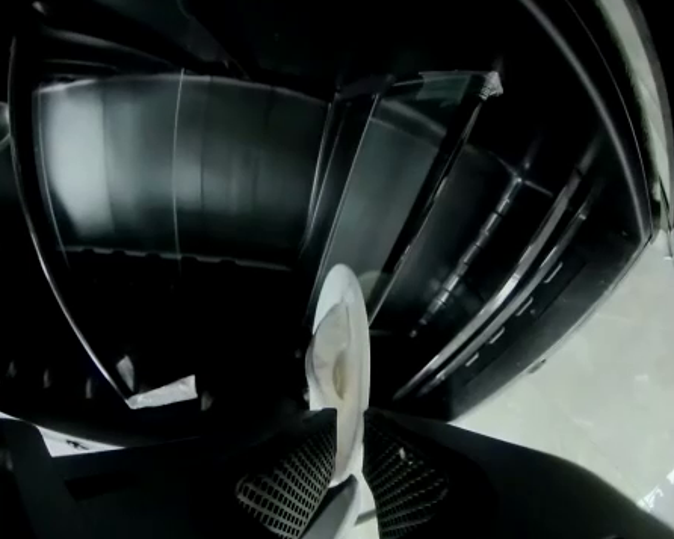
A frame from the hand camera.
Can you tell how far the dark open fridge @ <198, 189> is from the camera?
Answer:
12.1 inches
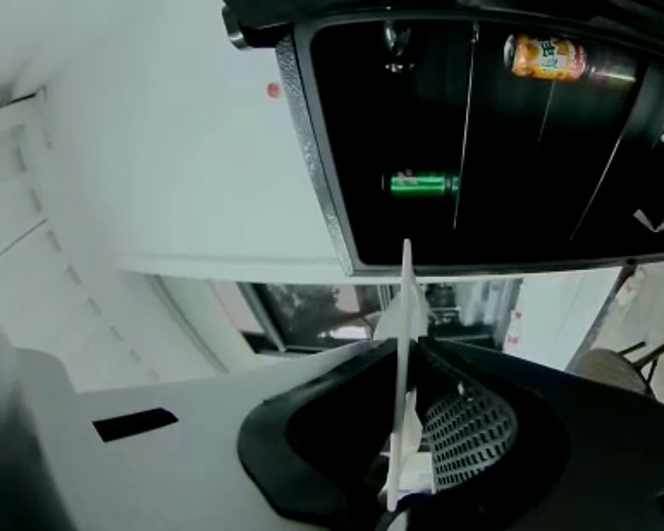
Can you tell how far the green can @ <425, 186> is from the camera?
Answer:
15.7 inches
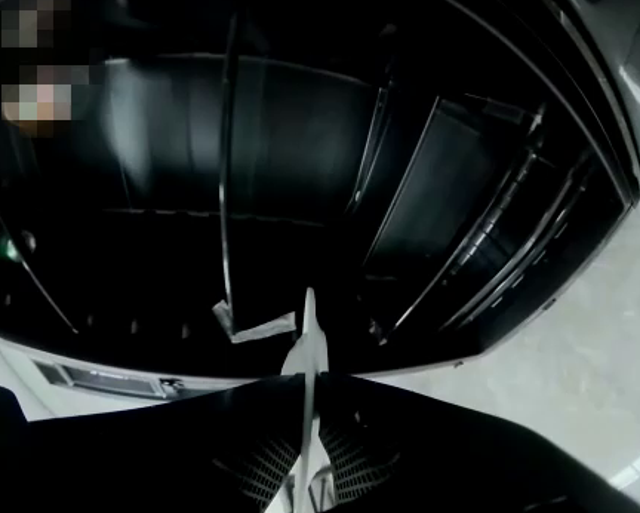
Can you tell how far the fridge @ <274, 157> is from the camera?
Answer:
14.1 inches
